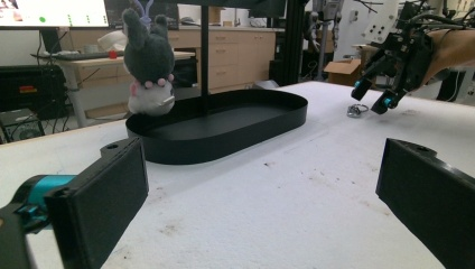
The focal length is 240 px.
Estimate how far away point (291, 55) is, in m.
2.31
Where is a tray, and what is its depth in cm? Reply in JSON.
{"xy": [215, 124], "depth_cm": 37.7}
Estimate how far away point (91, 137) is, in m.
0.33
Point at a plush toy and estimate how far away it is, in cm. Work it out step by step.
Position in the image: (149, 58)
Opposite edges: (148, 29), (152, 114)
Apparent size = √((152 - 148)² + (114 - 29)²) = 85 px
True size ≈ 10.3 cm
Depth = focal length × true size / apparent size = 240 × 10.3 / 85 = 29.1 cm
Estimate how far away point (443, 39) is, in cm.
34.6
